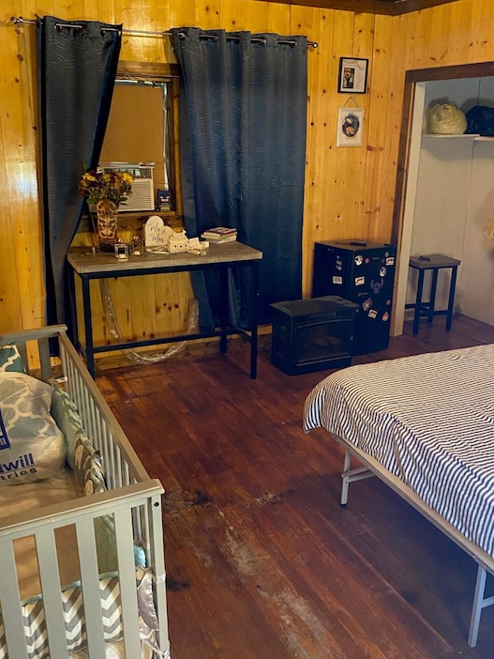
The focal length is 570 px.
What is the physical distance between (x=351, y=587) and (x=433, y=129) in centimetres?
374

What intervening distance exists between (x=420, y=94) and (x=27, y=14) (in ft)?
9.34

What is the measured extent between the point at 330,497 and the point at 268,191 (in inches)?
90.9

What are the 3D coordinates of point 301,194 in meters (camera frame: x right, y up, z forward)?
(0.41, 1.03, 4.29)

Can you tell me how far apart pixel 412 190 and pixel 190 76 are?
6.68 ft

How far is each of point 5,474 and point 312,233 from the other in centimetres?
321

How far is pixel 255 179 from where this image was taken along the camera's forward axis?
4074 mm

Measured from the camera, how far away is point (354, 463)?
301 cm

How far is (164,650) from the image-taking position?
1.56 m

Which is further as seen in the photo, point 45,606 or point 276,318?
point 276,318

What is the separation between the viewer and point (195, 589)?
7.11 ft

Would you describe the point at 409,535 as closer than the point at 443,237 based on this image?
Yes

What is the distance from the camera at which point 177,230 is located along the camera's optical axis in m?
4.01

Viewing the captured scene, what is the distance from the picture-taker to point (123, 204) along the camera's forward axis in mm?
3819

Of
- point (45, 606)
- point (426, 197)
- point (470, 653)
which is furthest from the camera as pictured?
point (426, 197)

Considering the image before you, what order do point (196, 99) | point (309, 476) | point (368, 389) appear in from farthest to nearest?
point (196, 99), point (309, 476), point (368, 389)

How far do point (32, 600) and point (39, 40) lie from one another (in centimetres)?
310

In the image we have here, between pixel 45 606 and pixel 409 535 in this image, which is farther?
pixel 409 535

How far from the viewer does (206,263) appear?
3.60m

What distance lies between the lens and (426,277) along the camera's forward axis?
17.4 feet

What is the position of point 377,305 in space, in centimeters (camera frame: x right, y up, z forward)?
(101, 19, 444)

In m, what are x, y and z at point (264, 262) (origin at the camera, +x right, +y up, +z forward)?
(0.13, 0.51, 4.30)

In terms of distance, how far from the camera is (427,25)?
4.07 metres
